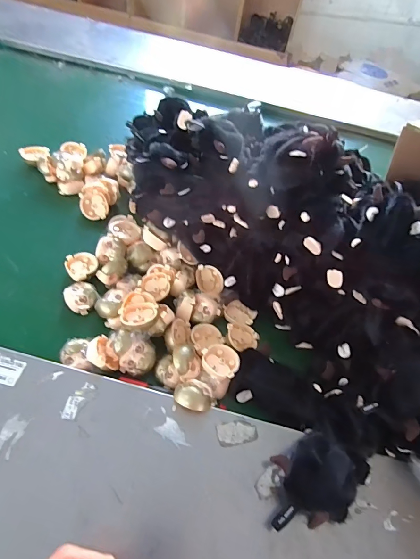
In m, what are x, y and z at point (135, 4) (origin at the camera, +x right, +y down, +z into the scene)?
(-0.452, -1.661, 2.087)

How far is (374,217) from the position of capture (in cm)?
46.5

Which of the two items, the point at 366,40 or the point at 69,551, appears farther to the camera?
the point at 366,40

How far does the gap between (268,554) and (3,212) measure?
62.4cm

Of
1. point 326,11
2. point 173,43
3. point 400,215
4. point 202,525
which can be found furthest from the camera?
point 326,11

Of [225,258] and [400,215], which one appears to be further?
[225,258]

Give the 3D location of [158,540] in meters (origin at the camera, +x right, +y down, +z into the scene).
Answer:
(-0.052, 0.262, 0.346)

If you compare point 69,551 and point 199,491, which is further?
point 199,491

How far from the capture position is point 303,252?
479 millimetres

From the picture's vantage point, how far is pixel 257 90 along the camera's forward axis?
1.073 m

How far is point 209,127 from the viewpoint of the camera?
19.87 inches

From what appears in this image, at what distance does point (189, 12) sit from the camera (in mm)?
2032

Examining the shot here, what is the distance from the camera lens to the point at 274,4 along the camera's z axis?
6.549ft

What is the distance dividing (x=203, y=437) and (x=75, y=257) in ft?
1.084

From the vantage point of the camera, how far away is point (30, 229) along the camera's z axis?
58.3 centimetres

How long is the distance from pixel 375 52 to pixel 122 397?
260.7 centimetres

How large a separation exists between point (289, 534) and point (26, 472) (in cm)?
28.4

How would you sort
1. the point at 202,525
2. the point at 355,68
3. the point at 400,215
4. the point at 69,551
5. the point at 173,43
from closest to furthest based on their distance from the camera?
the point at 69,551
the point at 202,525
the point at 400,215
the point at 173,43
the point at 355,68

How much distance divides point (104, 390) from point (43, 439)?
0.263 feet

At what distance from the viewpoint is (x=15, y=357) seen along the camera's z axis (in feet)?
1.417

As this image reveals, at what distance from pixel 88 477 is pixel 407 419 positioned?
362 millimetres

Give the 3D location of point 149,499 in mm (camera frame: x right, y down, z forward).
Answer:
(-63, 232, 362)

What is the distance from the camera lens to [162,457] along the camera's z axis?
387 millimetres
